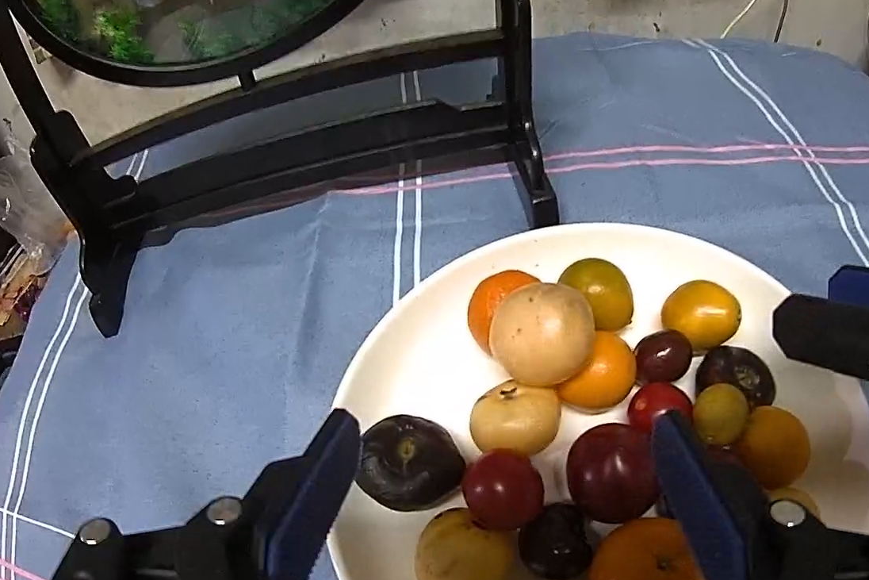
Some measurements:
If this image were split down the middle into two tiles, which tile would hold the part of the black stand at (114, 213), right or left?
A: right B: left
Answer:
B: left
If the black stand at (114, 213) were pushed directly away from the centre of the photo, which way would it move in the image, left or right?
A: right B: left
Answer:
B: left
